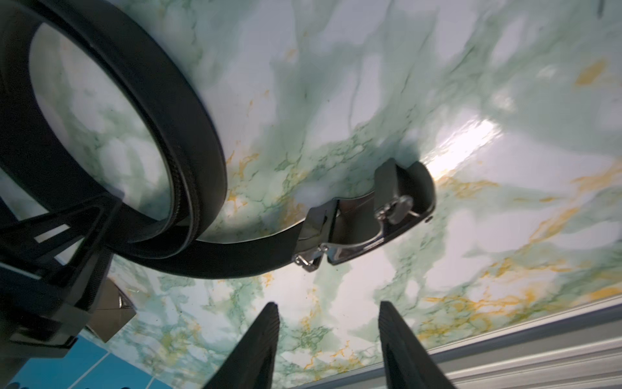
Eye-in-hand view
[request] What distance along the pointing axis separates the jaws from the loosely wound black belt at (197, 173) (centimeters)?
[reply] 5.6
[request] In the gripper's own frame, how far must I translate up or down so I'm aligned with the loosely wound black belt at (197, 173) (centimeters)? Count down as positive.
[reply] -3.9
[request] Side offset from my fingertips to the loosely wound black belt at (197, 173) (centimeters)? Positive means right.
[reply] -7.4
